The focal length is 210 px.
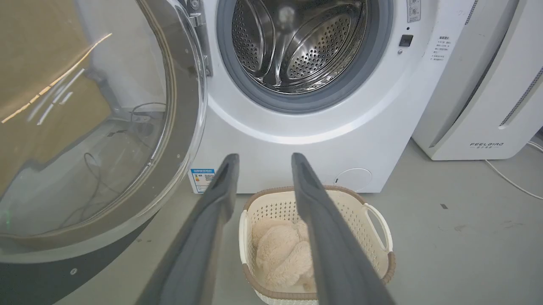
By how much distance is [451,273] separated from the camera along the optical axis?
1.628ft

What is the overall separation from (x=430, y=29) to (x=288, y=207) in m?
0.493

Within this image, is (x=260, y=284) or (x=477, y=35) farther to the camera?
(x=477, y=35)

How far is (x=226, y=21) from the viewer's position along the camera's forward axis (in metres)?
0.387

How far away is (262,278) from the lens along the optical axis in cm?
40.1

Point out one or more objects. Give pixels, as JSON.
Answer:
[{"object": "door", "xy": [97, 127]}]

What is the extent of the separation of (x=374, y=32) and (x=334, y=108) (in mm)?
173

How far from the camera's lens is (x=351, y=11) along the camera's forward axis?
61.4 centimetres

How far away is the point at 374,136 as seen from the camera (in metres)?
0.525

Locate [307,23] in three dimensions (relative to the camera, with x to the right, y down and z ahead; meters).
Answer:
(0.132, -0.422, 0.696)

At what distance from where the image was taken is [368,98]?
0.481 metres

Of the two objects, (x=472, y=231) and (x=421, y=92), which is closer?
(x=421, y=92)

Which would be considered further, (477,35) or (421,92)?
(477,35)

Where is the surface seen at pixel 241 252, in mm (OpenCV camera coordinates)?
(-48, 190, 372)

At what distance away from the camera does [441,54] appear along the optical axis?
0.397m

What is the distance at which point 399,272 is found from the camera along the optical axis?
0.503 m

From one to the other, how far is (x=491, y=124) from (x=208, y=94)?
951 millimetres

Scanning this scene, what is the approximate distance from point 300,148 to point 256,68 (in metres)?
0.415
